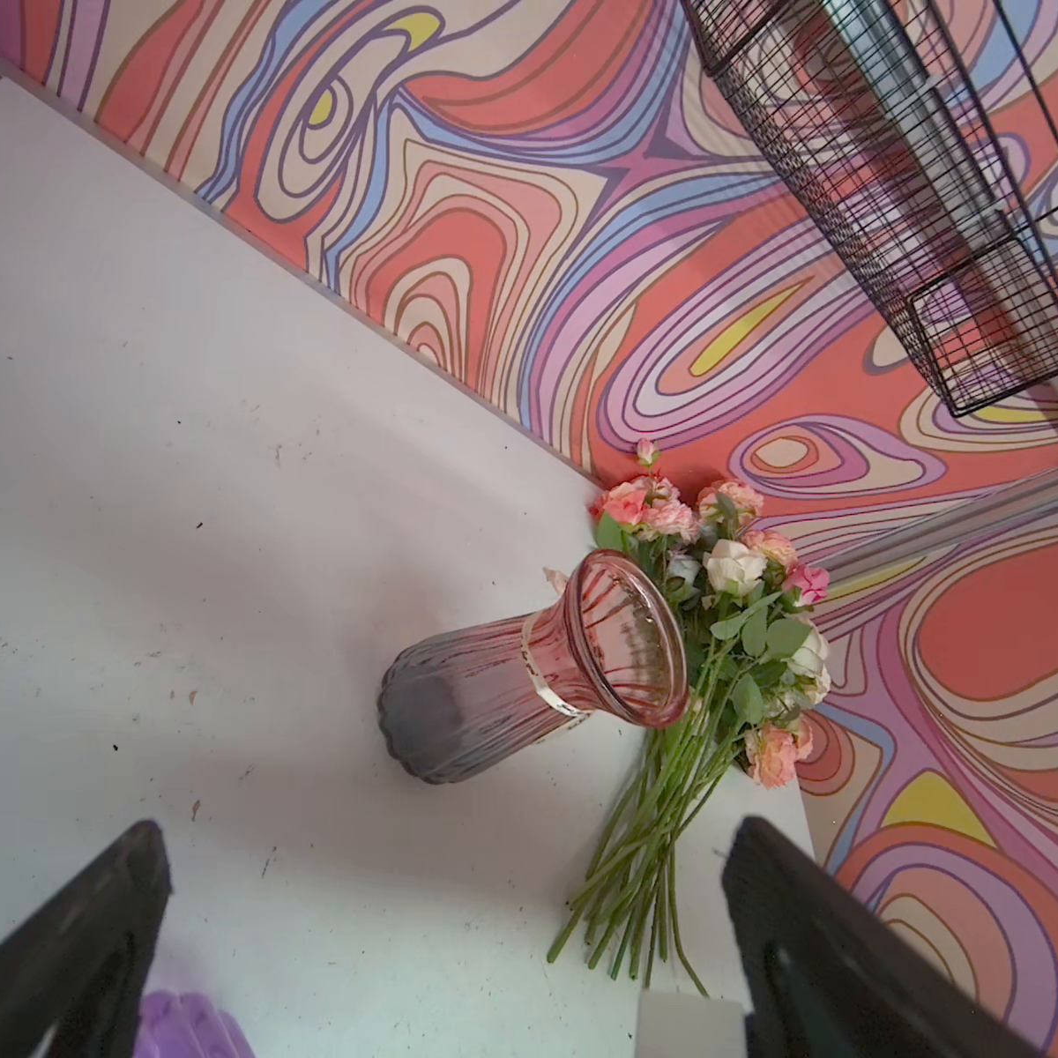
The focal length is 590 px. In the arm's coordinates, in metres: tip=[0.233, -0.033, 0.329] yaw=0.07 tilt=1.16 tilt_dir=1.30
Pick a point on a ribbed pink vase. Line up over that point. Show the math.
Ribbed pink vase: at (480, 689)
Going straight down, the gripper lands at: (61, 916)
Gap right in the picture ≈ 0.188 m
Gap up in the picture ≈ 0.116 m
Picture right, in the arm's axes = (cos(yaw), sin(yaw)) = (cos(0.07), sin(0.07)) = (0.998, 0.070)
Picture up, in the arm's axes = (-sin(yaw), cos(yaw)) = (-0.070, 0.998)
Move = gap right * picture right + gap up * picture up = 0.188 * (0.998, 0.070) + 0.116 * (-0.070, 0.998) = (0.180, 0.129) m
Target = tip + move = (0.233, -0.033) + (0.180, 0.129) = (0.413, 0.096) m
Distance to move = sqrt(0.180^2 + 0.129^2) = 0.221 m
Lined up before moving (within 0.02 m)? 0.221 >= 0.02, so no
